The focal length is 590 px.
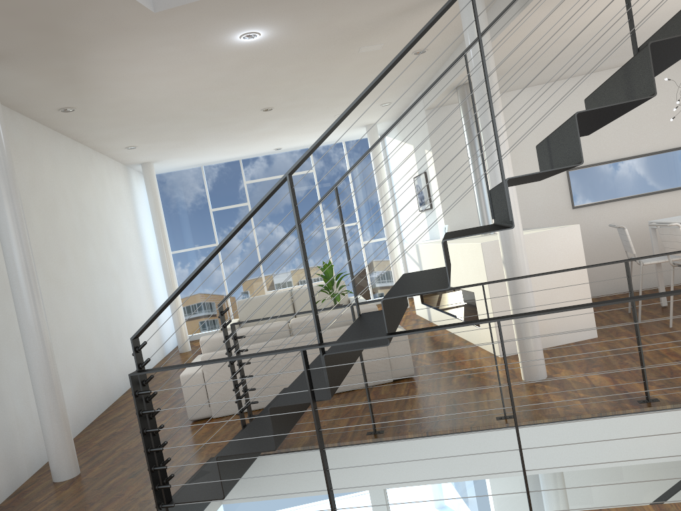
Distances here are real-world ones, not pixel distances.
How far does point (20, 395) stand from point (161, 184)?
5160 mm

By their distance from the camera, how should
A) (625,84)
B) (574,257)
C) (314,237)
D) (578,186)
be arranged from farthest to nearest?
(314,237)
(578,186)
(574,257)
(625,84)

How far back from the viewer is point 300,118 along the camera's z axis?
20.8 ft

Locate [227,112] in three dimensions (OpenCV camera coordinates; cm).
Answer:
(-106, -148, 552)

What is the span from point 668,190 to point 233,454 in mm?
5266

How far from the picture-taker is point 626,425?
112 inches

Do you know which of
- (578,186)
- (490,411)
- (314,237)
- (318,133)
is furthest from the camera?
(314,237)

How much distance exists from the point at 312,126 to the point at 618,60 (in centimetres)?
328

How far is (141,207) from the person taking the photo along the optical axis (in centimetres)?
764

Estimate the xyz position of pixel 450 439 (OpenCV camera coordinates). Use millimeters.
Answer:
(563, 862, 3017)

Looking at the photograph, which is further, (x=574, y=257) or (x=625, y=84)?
(x=574, y=257)

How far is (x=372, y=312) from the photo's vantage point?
3.00m

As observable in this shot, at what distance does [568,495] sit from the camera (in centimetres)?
378

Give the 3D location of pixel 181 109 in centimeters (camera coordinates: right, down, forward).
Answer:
(-137, -140, 511)

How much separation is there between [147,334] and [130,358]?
864 mm

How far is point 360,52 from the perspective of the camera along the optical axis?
4442 mm

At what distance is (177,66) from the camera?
4.00m

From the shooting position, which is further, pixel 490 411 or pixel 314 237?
pixel 314 237

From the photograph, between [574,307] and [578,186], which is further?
[578,186]

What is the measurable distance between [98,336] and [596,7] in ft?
15.0

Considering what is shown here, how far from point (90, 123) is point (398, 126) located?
3827 mm

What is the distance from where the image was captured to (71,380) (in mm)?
4388

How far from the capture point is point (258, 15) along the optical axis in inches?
133
